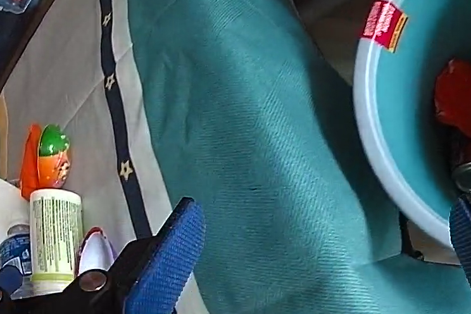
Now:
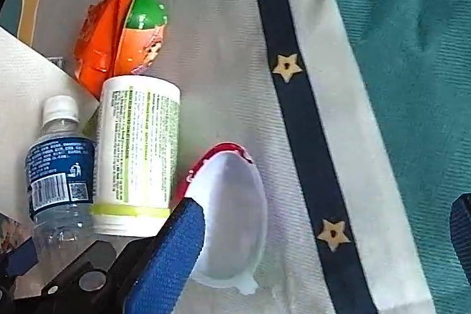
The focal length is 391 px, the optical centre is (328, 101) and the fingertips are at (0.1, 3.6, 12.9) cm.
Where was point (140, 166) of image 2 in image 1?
[52, 248]
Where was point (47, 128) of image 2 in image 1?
[10, 231]
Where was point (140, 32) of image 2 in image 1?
[49, 158]
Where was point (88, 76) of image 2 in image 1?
[26, 192]
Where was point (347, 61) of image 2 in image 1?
[152, 160]
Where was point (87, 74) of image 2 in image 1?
[25, 191]
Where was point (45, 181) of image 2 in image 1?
[9, 263]
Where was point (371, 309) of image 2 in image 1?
out of view
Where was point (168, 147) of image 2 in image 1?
[69, 234]
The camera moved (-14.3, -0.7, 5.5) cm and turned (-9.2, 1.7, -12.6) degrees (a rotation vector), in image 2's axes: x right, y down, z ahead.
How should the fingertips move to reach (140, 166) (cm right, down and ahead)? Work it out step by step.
Match in image 1: (52, 248)
Lens distortion: too large to triangulate
Estimated depth ≈ 18.5 cm
Right of the camera ≈ -9.8 cm
Down from the camera ≈ 3.4 cm
Offset = (right, down, depth) - fingertips = (-9.8, 3.4, 18.5) - (0.1, 3.6, 12.9) = (-9.9, -0.2, 5.6) cm
Would closing now pinch that exact spot? no
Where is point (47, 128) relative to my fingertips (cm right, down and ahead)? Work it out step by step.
Match in image 1: (10, 231)
Lens distortion: too large to triangulate
Estimated depth ≈ 23.0 cm
Right of the camera ≈ -20.5 cm
Down from the camera ≈ 2.0 cm
Offset = (right, down, depth) - fingertips = (-20.5, 2.0, 23.0) - (0.1, 3.6, 12.9) = (-20.6, -1.6, 10.1) cm
Would closing now pinch that exact spot? no
